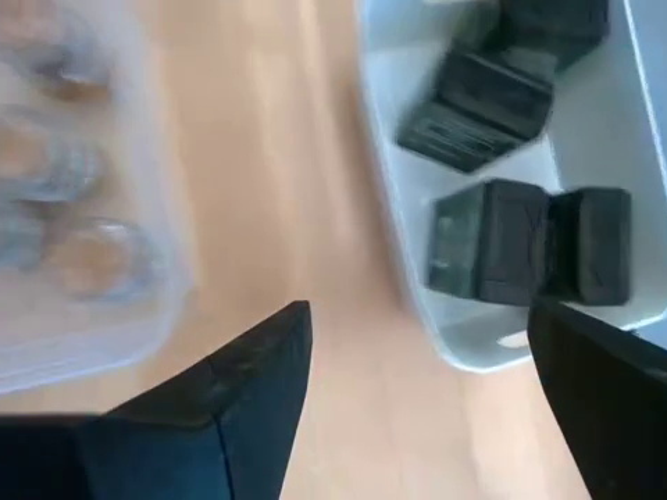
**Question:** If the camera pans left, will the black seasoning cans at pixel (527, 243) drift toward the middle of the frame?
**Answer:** no

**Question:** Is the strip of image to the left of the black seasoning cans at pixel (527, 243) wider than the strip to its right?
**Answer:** yes

